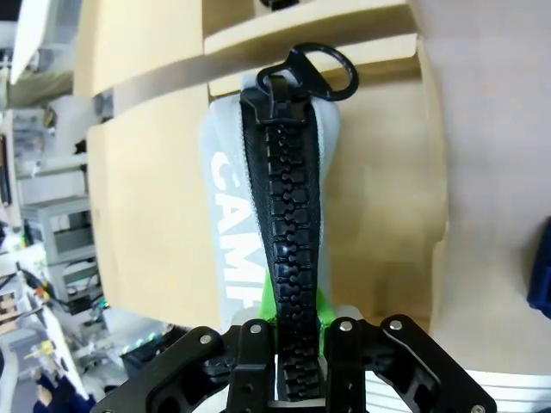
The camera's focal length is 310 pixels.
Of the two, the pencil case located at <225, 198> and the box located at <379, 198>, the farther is the box.
